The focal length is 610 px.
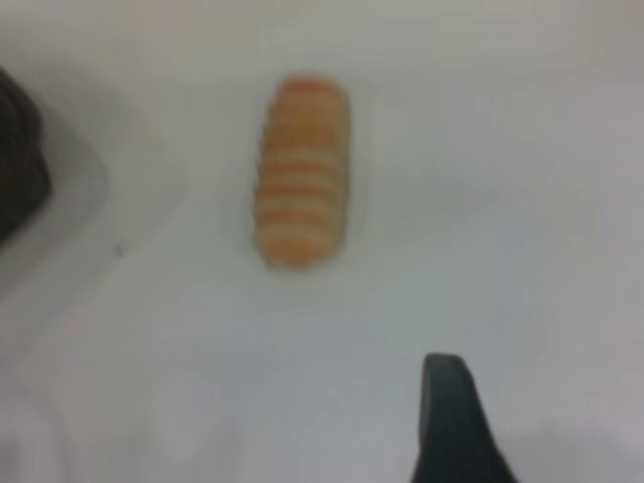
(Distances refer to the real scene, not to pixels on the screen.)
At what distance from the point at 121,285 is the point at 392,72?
0.853 ft

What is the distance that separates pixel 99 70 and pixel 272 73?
14.9cm

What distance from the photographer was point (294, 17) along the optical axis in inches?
20.02

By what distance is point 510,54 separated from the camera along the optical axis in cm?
46.9

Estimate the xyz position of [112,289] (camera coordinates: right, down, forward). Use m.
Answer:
(-0.146, 0.031, 0.440)

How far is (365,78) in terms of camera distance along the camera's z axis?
47.9 centimetres

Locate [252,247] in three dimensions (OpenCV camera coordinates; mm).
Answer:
(-46, 0, 437)

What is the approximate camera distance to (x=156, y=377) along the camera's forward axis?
411 mm

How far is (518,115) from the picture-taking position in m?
0.449

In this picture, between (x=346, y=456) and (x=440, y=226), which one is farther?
(x=440, y=226)

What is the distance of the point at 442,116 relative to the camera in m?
0.457

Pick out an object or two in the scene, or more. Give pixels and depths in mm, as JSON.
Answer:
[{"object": "bread", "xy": [302, 171], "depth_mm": 410}]

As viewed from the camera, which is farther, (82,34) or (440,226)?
(82,34)

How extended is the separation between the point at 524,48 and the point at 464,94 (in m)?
0.060

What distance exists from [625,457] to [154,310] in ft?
1.017

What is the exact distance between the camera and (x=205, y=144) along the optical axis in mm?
477

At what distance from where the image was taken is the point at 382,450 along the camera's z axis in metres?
0.374

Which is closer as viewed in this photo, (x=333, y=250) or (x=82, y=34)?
(x=333, y=250)
